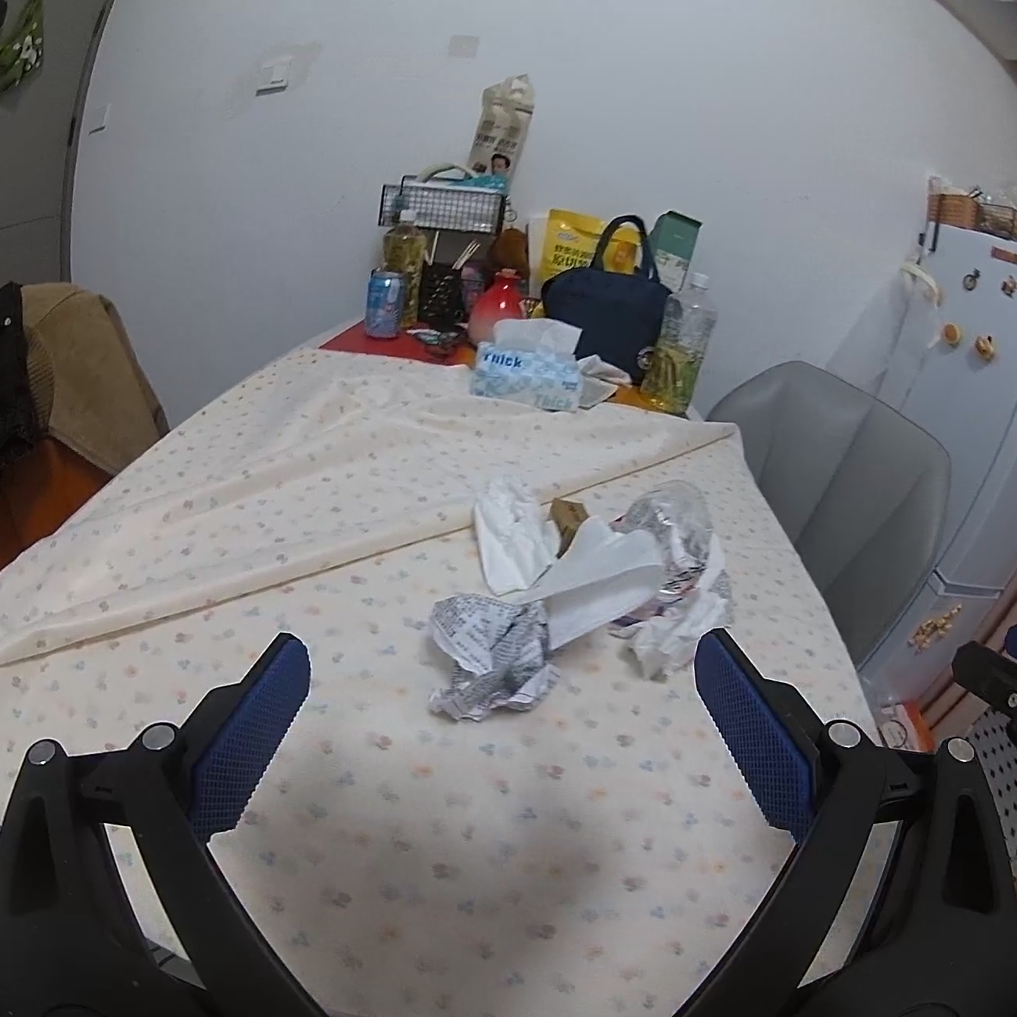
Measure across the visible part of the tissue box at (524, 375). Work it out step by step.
True size ≈ 13.5 cm
Opposite edges: (475, 367), (581, 385)
Apparent size = √((581 - 475)² + (385 - 367)²) = 108 px
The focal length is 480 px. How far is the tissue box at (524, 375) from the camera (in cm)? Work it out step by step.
Distance from the camera = focal length × true size / apparent size = 480 × 13.5 / 108 = 60.0 cm
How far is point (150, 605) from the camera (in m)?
0.233
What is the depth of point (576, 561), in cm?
28.4
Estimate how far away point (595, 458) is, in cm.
52.1
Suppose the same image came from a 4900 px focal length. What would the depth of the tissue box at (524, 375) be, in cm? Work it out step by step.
Distance from the camera = focal length × true size / apparent size = 4900 × 13.5 / 108 = 612.5 cm
